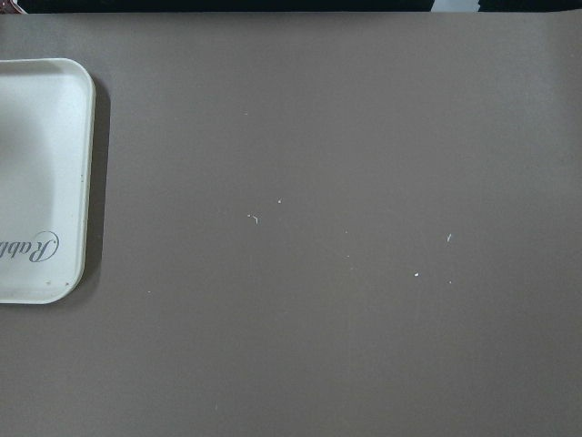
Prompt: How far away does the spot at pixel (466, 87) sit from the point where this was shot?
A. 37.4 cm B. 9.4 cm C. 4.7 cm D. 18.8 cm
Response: A

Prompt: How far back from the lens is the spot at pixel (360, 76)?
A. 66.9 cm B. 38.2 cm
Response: B

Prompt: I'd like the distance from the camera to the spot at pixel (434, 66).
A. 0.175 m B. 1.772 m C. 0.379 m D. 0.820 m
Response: C

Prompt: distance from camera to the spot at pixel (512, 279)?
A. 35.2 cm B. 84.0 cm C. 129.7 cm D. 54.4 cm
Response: A

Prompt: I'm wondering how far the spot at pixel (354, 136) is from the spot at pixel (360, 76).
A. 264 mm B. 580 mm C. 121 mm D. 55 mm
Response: D

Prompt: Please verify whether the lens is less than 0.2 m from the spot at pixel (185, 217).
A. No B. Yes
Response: A

